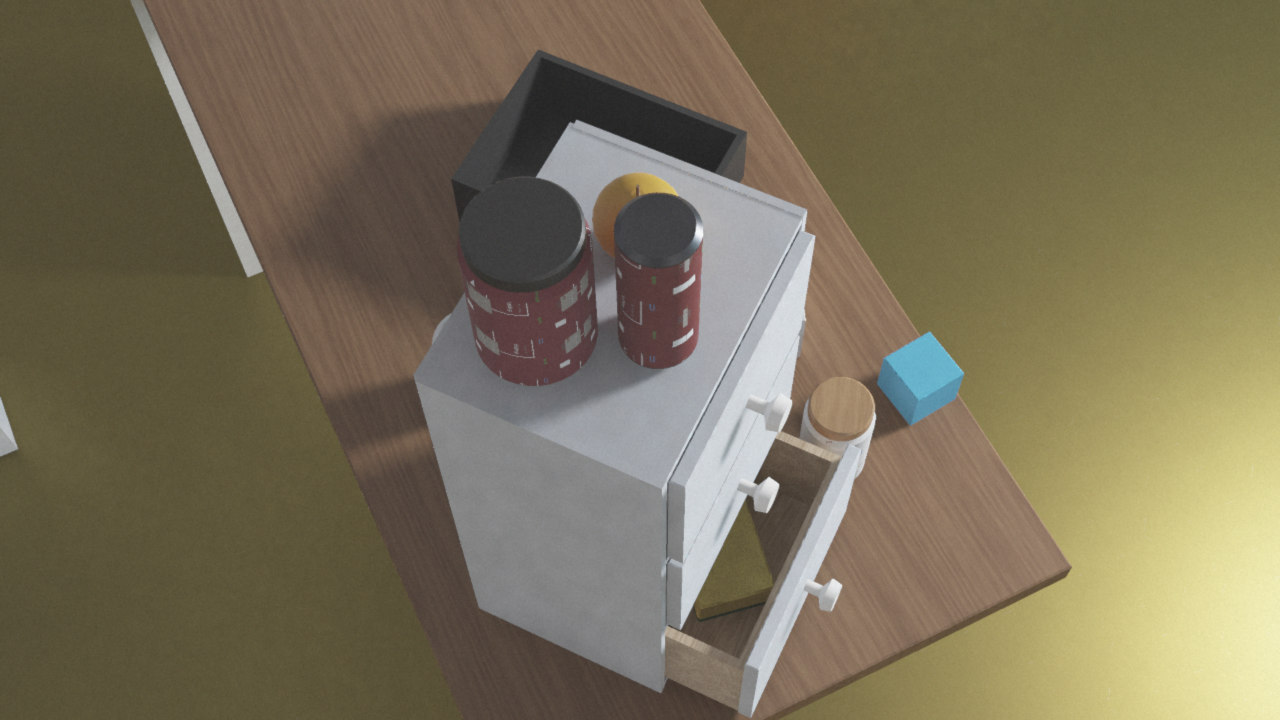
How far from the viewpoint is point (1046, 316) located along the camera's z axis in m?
2.627

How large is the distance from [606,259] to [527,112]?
600 millimetres

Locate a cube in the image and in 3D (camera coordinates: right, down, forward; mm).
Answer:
[920, 378], at (256, 17, 1491)

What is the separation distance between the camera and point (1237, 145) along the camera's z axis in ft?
9.132

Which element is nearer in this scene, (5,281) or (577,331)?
(577,331)

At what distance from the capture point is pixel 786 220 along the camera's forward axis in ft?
3.685

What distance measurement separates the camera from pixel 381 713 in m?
2.327

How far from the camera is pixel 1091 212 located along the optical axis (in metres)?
2.721

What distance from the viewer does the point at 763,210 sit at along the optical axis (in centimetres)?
112.7

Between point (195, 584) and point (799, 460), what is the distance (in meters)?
1.312

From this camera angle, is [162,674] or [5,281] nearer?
[162,674]

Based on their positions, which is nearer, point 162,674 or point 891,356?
point 891,356

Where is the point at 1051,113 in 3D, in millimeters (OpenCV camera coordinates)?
(711, -426, 2819)

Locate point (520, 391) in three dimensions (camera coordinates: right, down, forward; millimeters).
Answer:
(-78, 20, 1062)

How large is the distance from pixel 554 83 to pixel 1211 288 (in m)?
1.419

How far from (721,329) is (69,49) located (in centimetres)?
218.2

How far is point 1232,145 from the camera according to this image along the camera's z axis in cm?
278.4

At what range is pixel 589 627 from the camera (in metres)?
1.343
